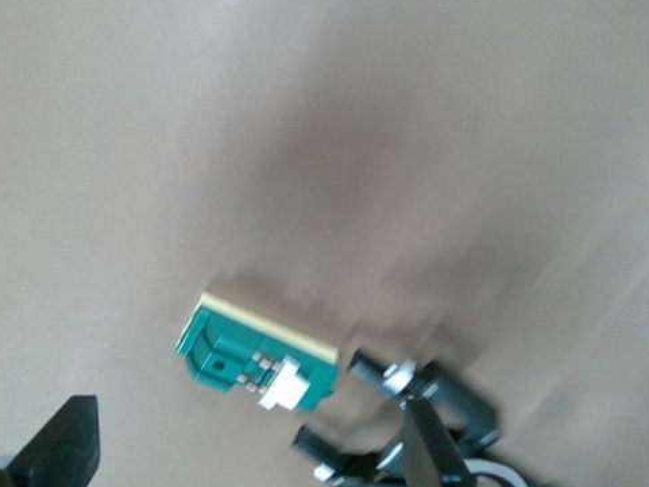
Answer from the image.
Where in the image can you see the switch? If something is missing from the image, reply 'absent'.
(259, 360)

